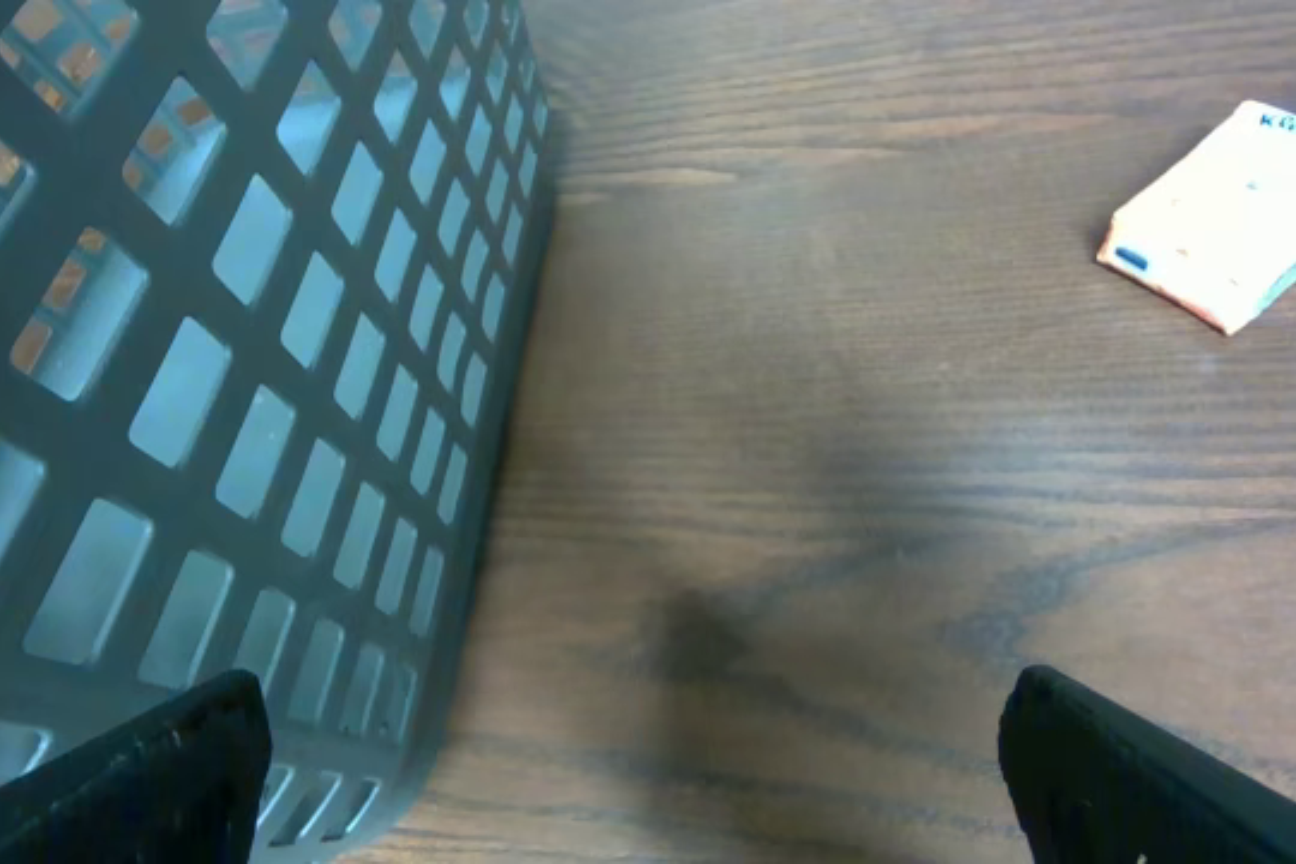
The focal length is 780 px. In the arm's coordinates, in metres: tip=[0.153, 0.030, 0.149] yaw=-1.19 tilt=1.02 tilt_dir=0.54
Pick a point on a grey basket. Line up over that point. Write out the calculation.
Grey basket: at (205, 207)
Going straight down, the gripper lands at: (760, 822)
Offset right in the picture: about -0.072 m
Offset up in the picture: about 0.082 m
Picture right, in the arm's axes = (cos(yaw), sin(yaw)) = (cos(-1.19), sin(-1.19)) = (0.372, -0.928)
Picture up, in the arm's axes = (-sin(yaw), cos(yaw)) = (0.928, 0.372)
Move = offset right * picture right + offset up * picture up = -0.072 * (0.372, -0.928) + 0.082 * (0.928, 0.372) = (0.049, 0.097) m
Goal = tip + move = (0.153, 0.030) + (0.049, 0.097) = (0.202, 0.127) m
Length of the move = sqrt(0.049^2 + 0.097^2) = 0.109 m
Lined up before moving (within 0.02 m)? 0.109 >= 0.02, so no
